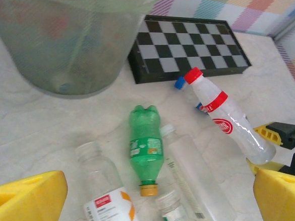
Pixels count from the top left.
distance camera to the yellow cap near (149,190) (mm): 323
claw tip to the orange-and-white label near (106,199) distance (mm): 218
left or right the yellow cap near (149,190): left
